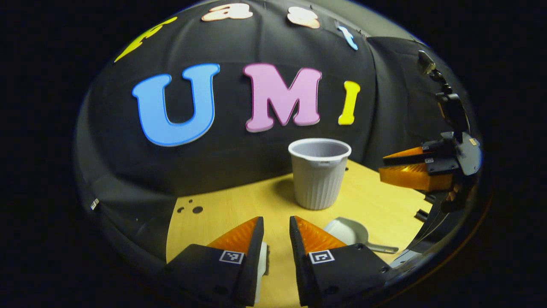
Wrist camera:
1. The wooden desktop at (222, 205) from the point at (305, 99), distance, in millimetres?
565
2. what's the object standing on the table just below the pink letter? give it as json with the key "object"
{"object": "cup"}
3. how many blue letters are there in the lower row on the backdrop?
just one
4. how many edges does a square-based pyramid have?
a square-based pyramid has eight edges.
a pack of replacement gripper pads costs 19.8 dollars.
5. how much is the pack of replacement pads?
the pack costs 19.8 dollars.
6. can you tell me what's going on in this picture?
it's a fisheye view of a gripper with orange and black fingers over a light wooden surface, with some objects on it and colourful letters on a black backdrop behind.
